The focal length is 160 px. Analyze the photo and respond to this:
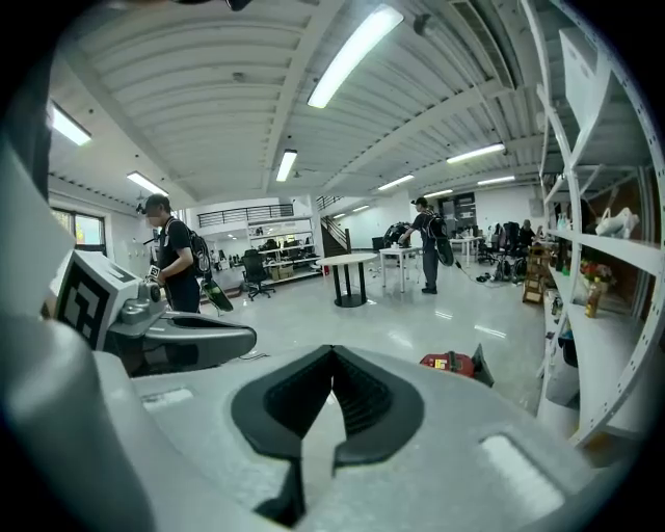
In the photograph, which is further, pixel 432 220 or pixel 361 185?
pixel 361 185

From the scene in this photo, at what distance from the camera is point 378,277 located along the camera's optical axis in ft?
12.40

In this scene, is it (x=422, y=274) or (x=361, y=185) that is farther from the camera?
(x=361, y=185)

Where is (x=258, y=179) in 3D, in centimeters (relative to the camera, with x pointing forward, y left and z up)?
(332.2, 184.2, 219.2)

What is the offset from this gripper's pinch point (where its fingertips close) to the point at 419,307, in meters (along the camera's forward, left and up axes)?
(1.936, -1.222, -0.490)

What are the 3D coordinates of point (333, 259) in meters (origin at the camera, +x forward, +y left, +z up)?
(2.524, 0.011, 0.155)

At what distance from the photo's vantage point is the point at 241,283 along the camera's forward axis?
13.505ft

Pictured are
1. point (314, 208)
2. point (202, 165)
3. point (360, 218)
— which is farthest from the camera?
point (360, 218)

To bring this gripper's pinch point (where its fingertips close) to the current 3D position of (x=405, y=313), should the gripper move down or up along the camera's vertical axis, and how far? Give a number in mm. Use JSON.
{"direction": "down", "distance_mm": 540}

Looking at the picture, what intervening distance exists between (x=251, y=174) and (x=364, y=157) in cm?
252.4

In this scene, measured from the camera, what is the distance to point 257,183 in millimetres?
3550

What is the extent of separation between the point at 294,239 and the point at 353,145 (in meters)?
2.99

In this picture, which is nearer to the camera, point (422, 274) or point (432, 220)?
point (432, 220)

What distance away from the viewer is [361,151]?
281.1 cm

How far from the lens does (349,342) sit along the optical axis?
61.12 inches

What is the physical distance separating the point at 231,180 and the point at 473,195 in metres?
7.49

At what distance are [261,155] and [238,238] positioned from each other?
3.00 m

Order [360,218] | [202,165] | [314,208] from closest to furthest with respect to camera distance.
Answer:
[202,165]
[314,208]
[360,218]

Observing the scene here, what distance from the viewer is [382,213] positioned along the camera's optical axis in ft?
16.86

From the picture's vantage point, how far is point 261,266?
3.58 m

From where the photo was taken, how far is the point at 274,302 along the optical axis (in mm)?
2923

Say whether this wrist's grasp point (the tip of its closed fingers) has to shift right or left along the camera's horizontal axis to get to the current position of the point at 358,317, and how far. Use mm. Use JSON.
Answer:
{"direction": "right", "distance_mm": 348}

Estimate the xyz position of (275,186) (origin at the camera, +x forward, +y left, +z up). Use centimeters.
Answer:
(404.8, 165.2, 235.8)

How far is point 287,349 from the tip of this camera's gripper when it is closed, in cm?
171.0

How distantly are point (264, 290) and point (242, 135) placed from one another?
121.24 inches

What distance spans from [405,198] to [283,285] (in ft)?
15.60

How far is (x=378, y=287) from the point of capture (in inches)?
121.88
